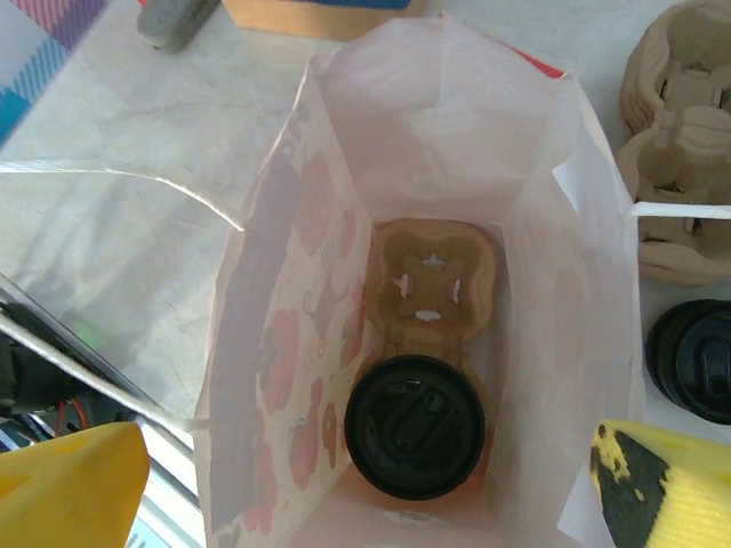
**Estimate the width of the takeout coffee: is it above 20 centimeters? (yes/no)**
No.

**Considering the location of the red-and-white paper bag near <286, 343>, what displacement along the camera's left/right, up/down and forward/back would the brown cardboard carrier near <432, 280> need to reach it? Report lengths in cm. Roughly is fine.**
Left 10 centimeters, down 3 centimeters, back 18 centimeters.

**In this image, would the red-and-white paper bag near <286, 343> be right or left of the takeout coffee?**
Left.

